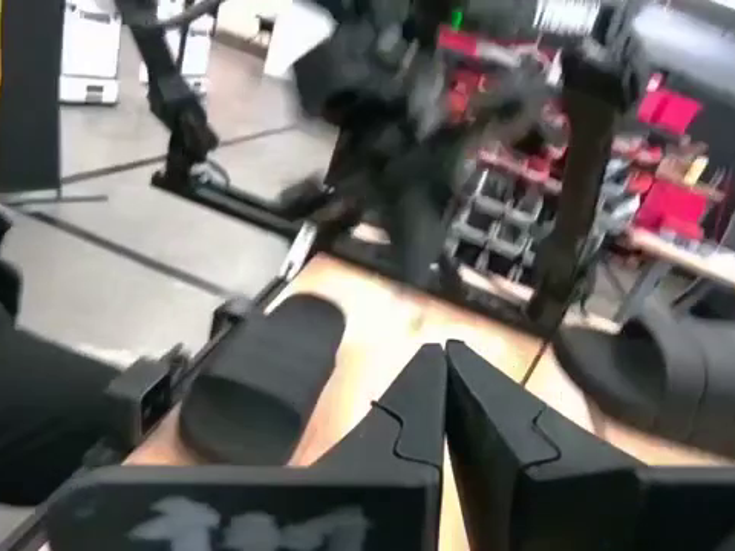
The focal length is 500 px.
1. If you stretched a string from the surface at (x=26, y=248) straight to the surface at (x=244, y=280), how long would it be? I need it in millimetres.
770 millimetres or so.
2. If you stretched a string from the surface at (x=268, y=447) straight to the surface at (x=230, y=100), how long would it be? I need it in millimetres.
4471 millimetres or so.
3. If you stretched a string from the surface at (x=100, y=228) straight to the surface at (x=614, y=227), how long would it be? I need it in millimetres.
2130 millimetres or so.
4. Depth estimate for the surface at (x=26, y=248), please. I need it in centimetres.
Roughly 183.3 centimetres from the viewpoint.
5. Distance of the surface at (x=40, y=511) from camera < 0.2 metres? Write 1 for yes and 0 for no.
0
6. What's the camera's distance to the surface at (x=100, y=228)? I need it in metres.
It's about 2.100 metres away.
